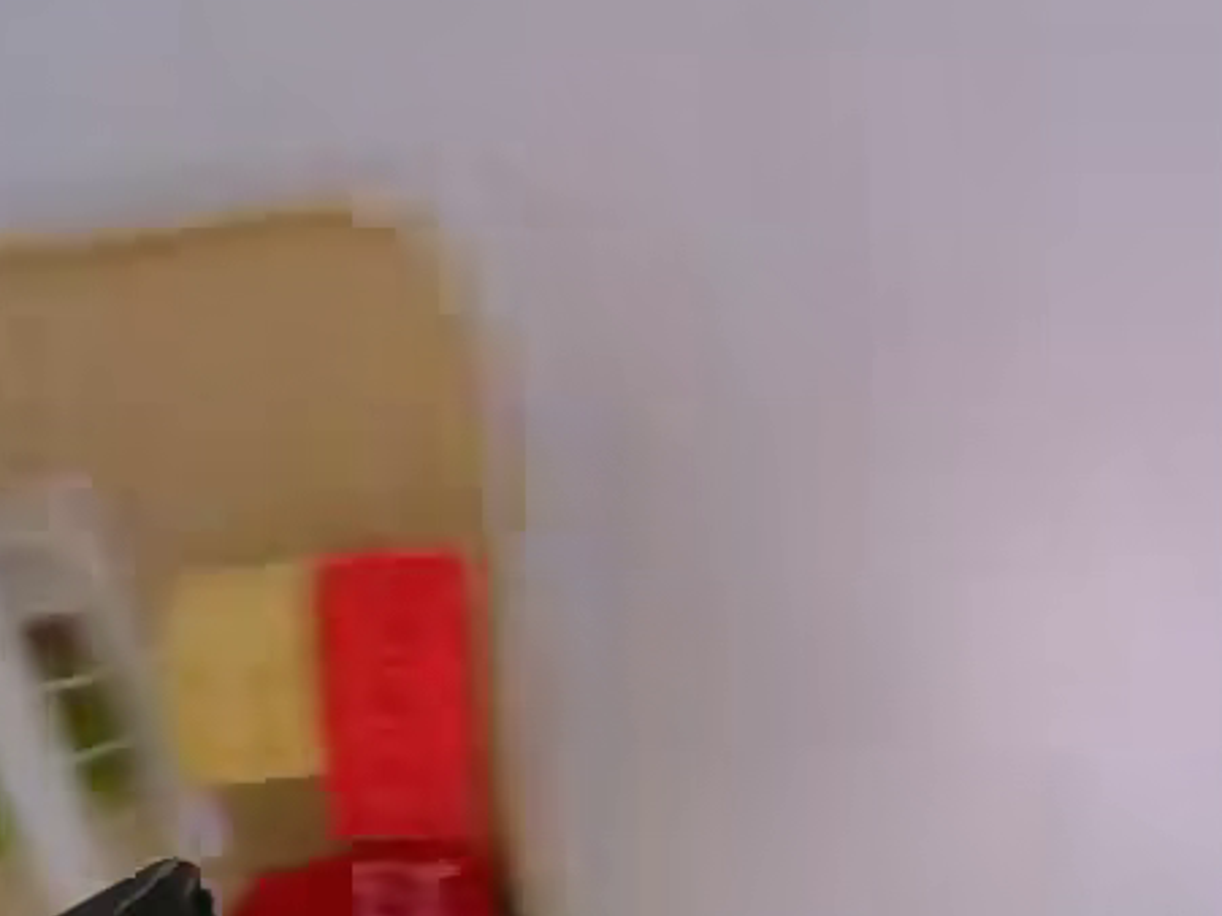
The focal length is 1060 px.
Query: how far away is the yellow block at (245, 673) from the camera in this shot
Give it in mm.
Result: approximately 229 mm
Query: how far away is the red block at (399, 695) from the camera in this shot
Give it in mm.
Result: approximately 233 mm
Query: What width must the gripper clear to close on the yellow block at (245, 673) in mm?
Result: approximately 33 mm
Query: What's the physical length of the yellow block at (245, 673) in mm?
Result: approximately 48 mm
